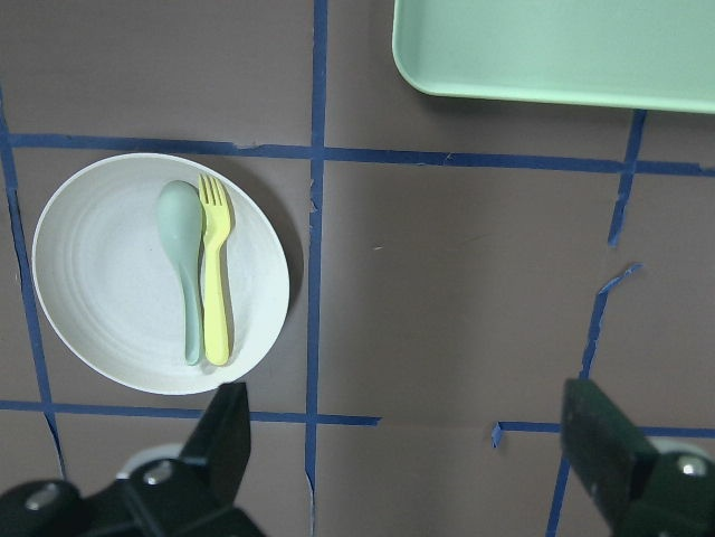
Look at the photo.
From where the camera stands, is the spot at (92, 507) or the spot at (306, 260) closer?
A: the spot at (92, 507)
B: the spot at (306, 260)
A
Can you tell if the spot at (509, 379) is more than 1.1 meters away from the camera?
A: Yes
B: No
B
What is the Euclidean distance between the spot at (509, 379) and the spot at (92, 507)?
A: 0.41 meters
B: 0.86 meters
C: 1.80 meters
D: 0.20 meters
A
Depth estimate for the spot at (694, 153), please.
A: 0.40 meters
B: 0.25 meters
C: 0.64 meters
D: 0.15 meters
A
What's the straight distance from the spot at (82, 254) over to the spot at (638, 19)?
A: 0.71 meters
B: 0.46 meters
B
